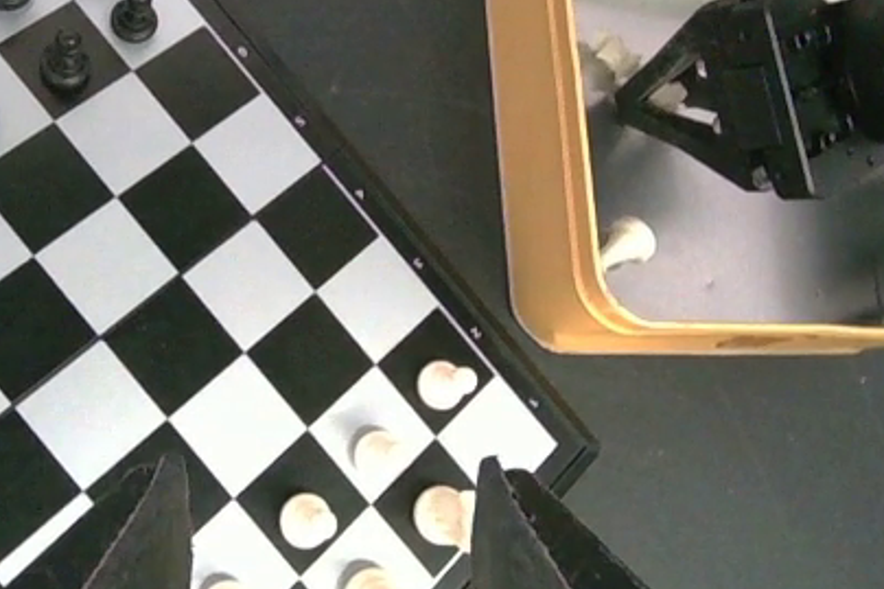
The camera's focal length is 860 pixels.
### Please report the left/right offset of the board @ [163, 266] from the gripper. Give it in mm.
left: 56 millimeters

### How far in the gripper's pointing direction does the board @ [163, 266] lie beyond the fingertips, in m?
roughly 0.166 meters

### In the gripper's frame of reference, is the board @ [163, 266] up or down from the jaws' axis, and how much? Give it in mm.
down: 62 millimeters

